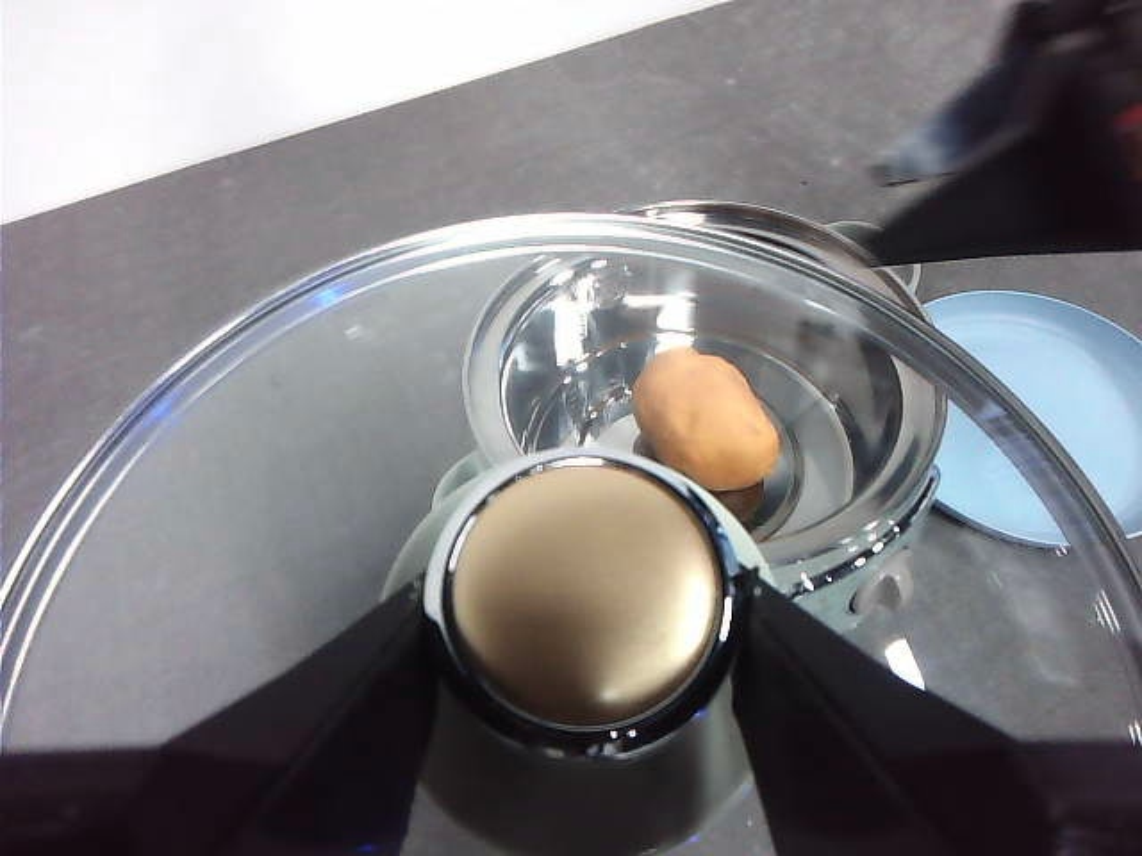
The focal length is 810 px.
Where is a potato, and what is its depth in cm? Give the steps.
Location: (707, 414)
Edges: (639, 375), (775, 468)
Span in pixels = √((775 - 639)² + (468 - 375)²) = 165 px
Real span ≈ 9.3 cm
Depth = focal length · real span / span in pixels = 810 · 9.3 / 165 = 45.7 cm
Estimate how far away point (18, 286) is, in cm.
68.6
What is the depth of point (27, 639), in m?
0.15
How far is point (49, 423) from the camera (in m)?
0.59
